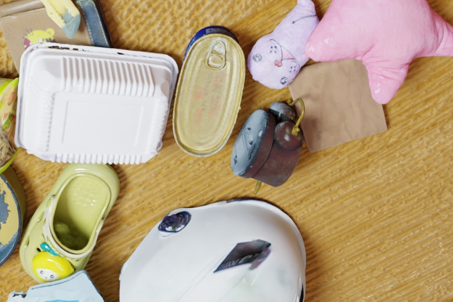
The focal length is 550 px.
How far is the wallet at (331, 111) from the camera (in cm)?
65.4
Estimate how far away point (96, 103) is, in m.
0.57
